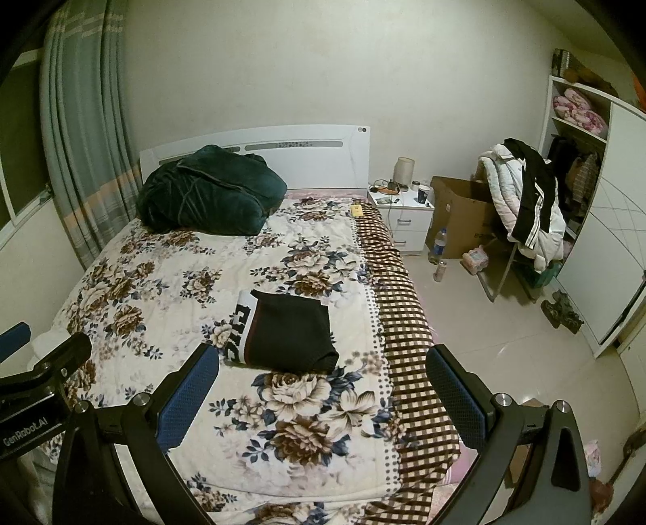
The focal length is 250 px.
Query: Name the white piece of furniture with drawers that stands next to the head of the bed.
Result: A nightstand.
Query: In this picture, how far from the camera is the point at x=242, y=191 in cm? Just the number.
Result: 118
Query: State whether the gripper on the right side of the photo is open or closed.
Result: Open.
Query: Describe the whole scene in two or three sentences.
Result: This is a bedroom with a large bed that has a white headboard, with a dark green bundle of fabric and a folded black and white item lying on top. To the right are a small bedside unit, a brown cardboard box, a chair piled with clothes and a white wardrobe, with shoes and bottles on the tiled floor. A curtain hangs by the window on the left, and black gripper arms with blue pads reach in from the bottom of the view.
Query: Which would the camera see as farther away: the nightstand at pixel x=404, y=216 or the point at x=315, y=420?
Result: nightstand at pixel x=404, y=216
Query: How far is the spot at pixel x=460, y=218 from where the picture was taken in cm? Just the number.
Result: 156
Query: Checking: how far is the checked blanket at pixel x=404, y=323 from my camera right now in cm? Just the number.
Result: 78
